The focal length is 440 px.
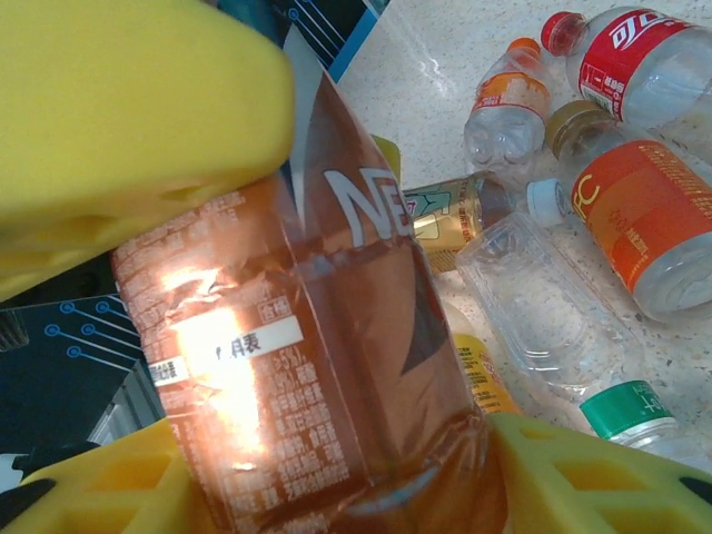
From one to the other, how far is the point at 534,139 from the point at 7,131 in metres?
0.324

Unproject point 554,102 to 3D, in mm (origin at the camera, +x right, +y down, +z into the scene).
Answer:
(157, -134, 344)

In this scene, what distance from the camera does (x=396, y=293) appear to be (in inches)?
2.57

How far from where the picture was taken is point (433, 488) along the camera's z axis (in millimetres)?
61

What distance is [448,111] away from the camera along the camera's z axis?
0.453 m

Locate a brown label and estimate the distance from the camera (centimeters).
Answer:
(334,366), 5.7 centimeters

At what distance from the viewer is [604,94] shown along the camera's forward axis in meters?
0.280

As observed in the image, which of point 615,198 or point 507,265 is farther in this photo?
point 507,265

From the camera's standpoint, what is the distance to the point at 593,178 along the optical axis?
243mm

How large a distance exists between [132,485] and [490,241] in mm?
237

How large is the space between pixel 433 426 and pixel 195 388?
0.034m

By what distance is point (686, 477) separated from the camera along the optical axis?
6.2cm

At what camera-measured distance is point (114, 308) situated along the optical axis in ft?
2.083

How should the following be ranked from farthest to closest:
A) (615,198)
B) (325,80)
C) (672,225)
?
(615,198)
(672,225)
(325,80)

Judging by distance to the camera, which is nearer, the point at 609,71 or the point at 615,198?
the point at 615,198

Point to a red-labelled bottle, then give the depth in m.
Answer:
(635,56), 0.256 m

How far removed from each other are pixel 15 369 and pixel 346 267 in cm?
70.6

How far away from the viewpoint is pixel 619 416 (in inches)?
7.44

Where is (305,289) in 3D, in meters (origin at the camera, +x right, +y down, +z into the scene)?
(-0.007, 0.002, 0.057)
